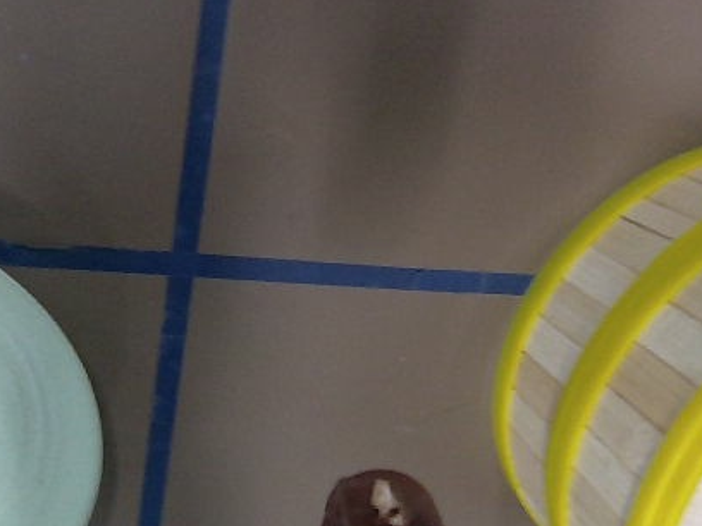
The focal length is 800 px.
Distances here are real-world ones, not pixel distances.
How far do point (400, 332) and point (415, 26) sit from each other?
0.440 ft

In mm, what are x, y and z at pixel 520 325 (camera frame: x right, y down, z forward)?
(79, 29, 374)

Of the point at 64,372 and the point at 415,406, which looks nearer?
the point at 64,372

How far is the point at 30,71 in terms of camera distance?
0.938 feet

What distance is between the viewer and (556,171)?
370 millimetres

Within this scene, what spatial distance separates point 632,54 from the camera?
0.365 metres

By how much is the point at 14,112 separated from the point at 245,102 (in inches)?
3.38

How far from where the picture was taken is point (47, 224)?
0.997 ft

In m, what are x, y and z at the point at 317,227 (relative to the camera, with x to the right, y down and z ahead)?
(-0.014, -0.015, 0.341)

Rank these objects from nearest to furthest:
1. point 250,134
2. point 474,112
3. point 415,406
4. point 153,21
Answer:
point 153,21 → point 250,134 → point 474,112 → point 415,406

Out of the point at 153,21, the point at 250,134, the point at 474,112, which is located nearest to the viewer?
the point at 153,21

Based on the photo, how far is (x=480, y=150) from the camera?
1.164ft

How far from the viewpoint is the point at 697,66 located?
14.91 inches

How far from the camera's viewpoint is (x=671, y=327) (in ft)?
1.000

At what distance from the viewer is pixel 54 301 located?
1.031 feet

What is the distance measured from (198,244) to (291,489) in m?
0.132

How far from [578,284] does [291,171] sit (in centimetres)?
13.5

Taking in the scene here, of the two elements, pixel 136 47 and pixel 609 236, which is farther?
pixel 609 236

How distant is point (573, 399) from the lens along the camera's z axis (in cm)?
32.8

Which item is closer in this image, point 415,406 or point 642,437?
point 642,437

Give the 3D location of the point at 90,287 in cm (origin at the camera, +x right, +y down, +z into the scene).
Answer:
(-10.5, 1.0, 31.7)
